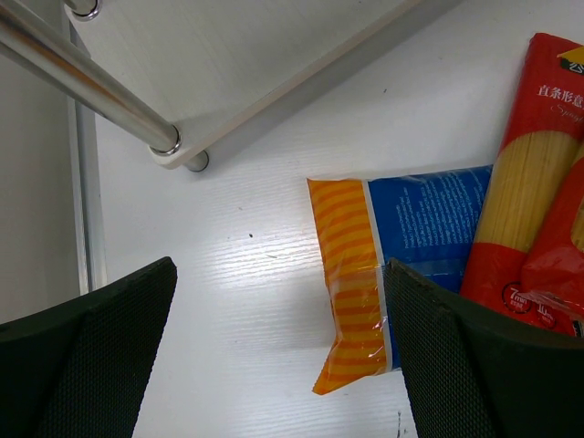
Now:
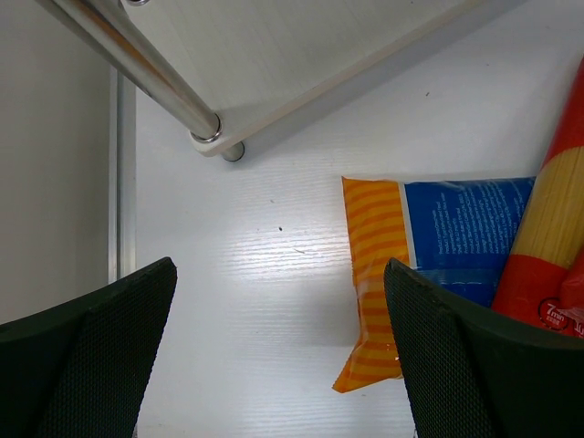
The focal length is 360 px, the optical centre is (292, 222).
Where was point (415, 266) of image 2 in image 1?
[383, 263]
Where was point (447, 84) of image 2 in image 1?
[403, 79]
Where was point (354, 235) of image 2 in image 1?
[323, 236]
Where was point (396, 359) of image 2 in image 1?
[369, 356]
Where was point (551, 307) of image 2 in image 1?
[514, 291]
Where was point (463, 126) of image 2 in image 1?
[421, 120]
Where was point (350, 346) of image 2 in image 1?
[327, 347]
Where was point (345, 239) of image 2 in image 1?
[315, 241]
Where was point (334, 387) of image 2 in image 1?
[314, 389]
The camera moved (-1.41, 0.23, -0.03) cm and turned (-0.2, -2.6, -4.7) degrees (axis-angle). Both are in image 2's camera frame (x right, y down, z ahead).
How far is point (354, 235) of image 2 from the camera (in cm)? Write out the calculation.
In image 1: (323, 236)
Lens distortion: small
Without the rotation = (323, 236) rotated by (0.2, 2.6, 4.7) degrees = (338, 238)
Disparity in x = 338 − 354 = -16 px
Pixels from centre = 338 − 292 = 46 px
Depth = (focal length × move right − pixels from centre × move ahead) ÷ disparity = (360 × (-1.41) − 46 × (-0.03)) ÷ (-16) = (-507.6 − (-1.38)) ÷ (-16) = -506.22 ÷ (-16) = 31.6 cm
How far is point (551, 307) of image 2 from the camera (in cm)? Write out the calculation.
In image 1: (514, 291)
Lens distortion: small
Without the rotation = (514, 291) rotated by (0.2, 2.6, 4.7) degrees = (530, 311)
Disparity in x = 530 − 551 = -21 px
Pixels from centre = 530 − 292 = 238 px
Depth = (focal length × move right − pixels from centre × move ahead) ÷ disparity = (360 × (-1.41) − 238 × (-0.03)) ÷ (-21) = (-507.6 − (-7.14)) ÷ (-21) = -500.46 ÷ (-21) = 23.8 cm
